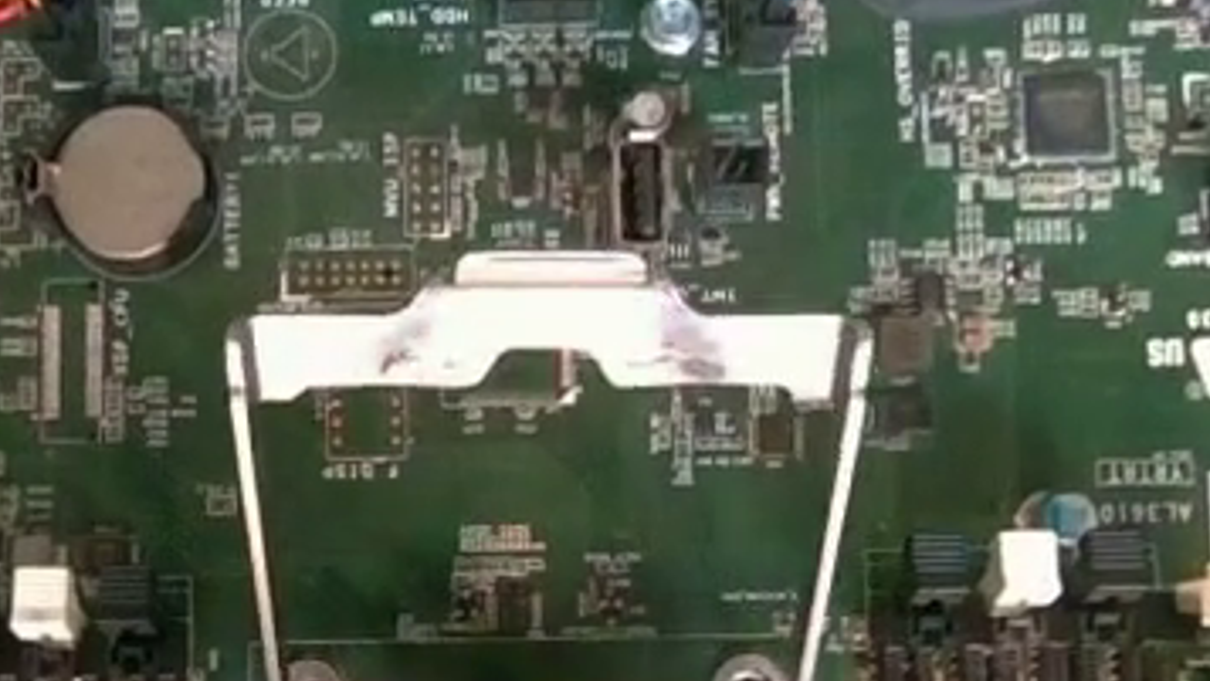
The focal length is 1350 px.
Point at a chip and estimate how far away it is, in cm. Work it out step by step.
Pixel: (1062, 99)
Edges: (1067, 69), (1067, 160)
Apparent size = 160 - 69 = 91 px
Actual size ≈ 1.2 cm
Distance from the camera = focal length × actual size / apparent size = 1350 × 1.2 / 91 = 17.8 cm
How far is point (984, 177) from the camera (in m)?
0.175
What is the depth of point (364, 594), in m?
0.173
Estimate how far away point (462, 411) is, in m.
0.174
